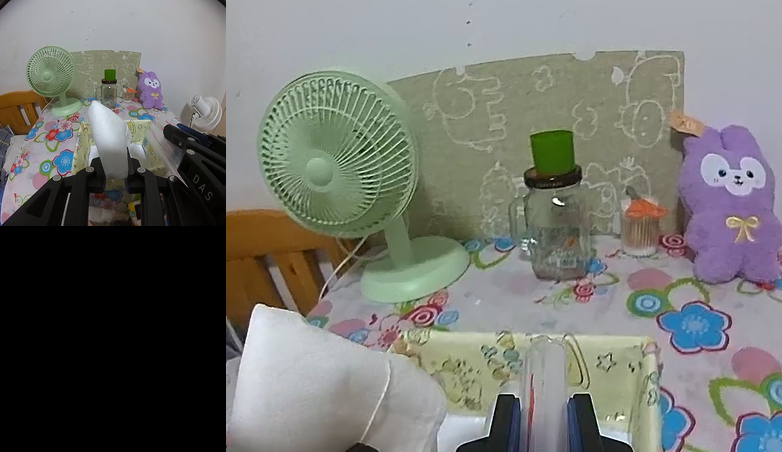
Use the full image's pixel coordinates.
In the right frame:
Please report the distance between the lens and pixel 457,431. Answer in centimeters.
It's about 30.5 centimeters away.
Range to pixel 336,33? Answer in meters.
0.595 meters from the camera.
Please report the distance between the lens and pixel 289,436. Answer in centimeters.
I'd say 10.3 centimeters.
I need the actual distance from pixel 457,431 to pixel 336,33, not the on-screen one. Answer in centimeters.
Somewhere around 61.8 centimeters.
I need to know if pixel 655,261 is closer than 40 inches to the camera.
Yes.
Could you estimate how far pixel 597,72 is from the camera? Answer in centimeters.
Pixel 597,72 sits about 54.8 centimeters away.
